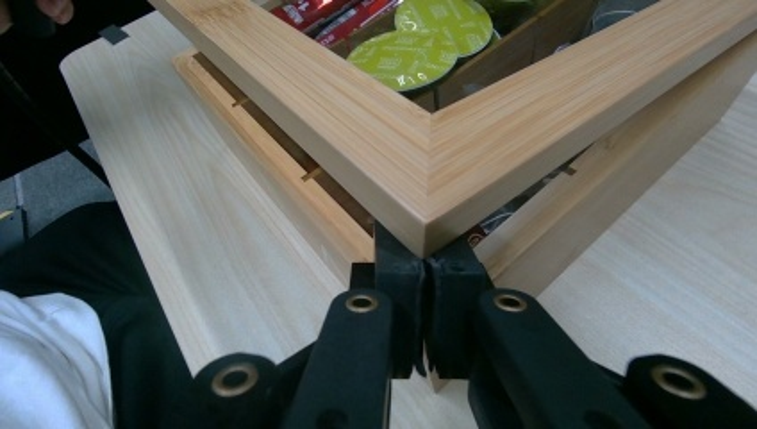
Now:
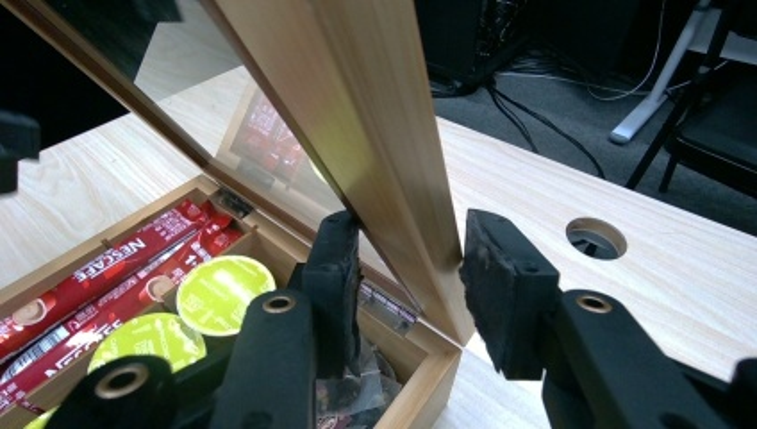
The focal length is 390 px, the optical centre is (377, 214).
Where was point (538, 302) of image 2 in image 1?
on the gripper
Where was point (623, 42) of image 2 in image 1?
out of view
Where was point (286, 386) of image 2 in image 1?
on the gripper
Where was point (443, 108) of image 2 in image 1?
out of view
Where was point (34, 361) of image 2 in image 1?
[340, 26]
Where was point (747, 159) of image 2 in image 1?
out of view
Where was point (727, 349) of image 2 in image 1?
out of view
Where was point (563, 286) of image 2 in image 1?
out of view
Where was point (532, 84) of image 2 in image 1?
out of view
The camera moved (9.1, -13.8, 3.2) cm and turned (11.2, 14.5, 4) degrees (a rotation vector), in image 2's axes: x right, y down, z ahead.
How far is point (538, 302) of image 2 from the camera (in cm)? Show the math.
In image 1: it moves with the camera, so can't triangulate
Depth by eye ≈ 7.3 cm
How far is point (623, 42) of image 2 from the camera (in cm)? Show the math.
In image 1: out of view, so can't triangulate
Depth by eye ≈ 141.4 cm
